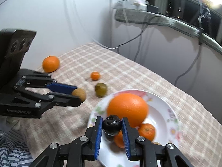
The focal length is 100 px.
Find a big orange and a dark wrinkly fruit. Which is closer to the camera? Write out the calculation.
Big orange: pixel (127, 109), depth ≈ 15.4 cm
Dark wrinkly fruit: pixel (112, 125), depth ≈ 10.9 cm
Comparison: 10.9 < 15.4
Closer to the camera: dark wrinkly fruit
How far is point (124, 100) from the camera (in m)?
0.16
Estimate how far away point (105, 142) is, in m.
0.16
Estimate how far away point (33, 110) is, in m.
0.09
